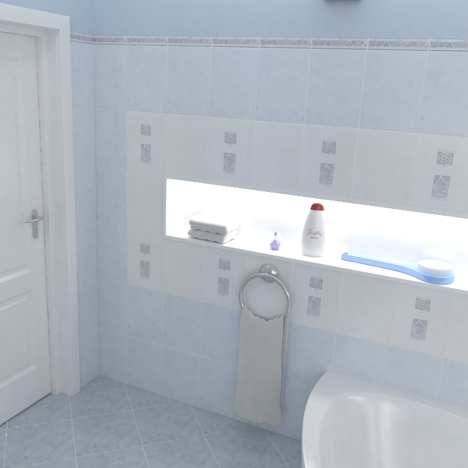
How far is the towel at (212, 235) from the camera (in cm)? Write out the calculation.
Opposite edges: (188, 235), (235, 236)
Physical size ≈ 26.0 cm
Size in pixels = √((235 − 188)² + (236 − 235)²) = 47 px
Focal length ≈ 540 px
Depth = focal length × physical size / size in pixels = 540 × 26.0 / 47 = 298.7 cm
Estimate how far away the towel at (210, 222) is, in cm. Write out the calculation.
Opposite edges: (189, 220), (238, 225)
Physical size ≈ 27.0 cm
Size in pixels = √((238 − 189)² + (225 − 220)²) = 49 px
Depth = focal length × physical size / size in pixels = 540 × 27.0 / 49 = 297.6 cm
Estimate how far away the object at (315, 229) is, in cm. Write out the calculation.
Opposite edges: (314, 202), (314, 257)
Physical size ≈ 27.3 cm
Size in pixels = 257 − 202 = 55 px
Depth = focal length × physical size / size in pixels = 540 × 27.3 / 55 = 268.0 cm
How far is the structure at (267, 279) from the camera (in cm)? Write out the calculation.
Opposite edges: (263, 265), (285, 321)
Physical size ≈ 30.8 cm
Size in pixels = √((285 − 263)² + (321 − 265)²) = 60 px
Depth = focal length × physical size / size in pixels = 540 × 30.8 / 60 = 277.2 cm
